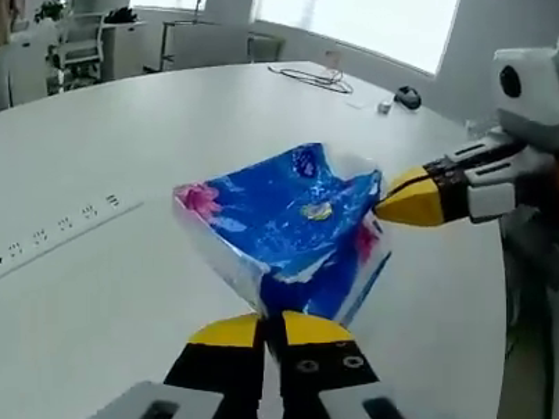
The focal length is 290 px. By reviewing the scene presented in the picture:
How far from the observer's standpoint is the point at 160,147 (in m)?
0.517

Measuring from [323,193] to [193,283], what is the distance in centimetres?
20.5

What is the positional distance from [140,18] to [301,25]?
2397mm

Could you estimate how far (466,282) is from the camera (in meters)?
0.404

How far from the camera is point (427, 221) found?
0.170 meters

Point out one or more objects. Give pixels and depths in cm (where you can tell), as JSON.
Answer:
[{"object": "round white desk", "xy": [28, 312]}, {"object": "white power strip", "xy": [53, 237], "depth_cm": 29.4}]

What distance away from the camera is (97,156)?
0.450 meters

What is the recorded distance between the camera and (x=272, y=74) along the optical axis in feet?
3.907

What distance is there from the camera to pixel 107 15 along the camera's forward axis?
2.218 metres

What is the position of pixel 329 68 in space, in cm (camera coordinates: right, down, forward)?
(30.4, -83.2, 158.0)

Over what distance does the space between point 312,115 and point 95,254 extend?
0.718 metres

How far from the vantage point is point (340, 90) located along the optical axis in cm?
122.7

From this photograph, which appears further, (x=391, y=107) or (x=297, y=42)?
(x=297, y=42)

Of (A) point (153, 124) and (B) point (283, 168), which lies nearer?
(B) point (283, 168)

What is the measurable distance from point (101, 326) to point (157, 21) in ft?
12.240

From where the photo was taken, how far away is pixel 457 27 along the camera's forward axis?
1.469 meters

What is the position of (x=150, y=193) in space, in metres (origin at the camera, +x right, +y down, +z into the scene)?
(-0.195, -0.022, 0.413)

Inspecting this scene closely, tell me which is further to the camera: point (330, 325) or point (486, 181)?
point (486, 181)
